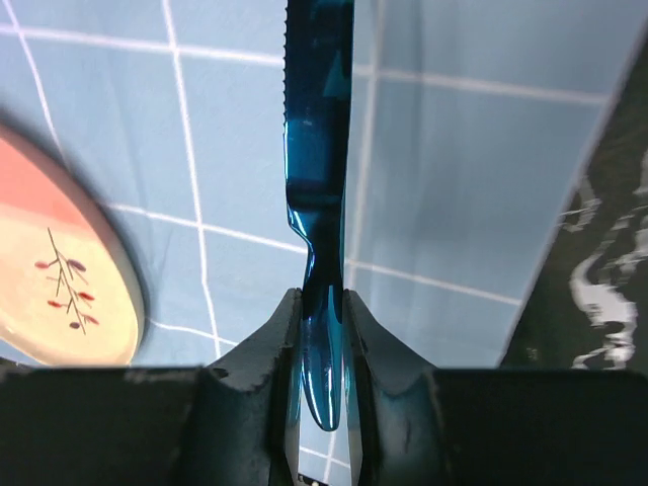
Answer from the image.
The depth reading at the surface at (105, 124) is 189 mm.
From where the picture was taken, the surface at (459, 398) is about 32 mm away.
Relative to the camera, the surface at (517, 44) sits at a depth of 122 mm.
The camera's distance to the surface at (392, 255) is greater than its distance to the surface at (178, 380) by 142 mm.
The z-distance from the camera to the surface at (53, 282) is 268 mm.
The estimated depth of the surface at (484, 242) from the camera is 159 mm.
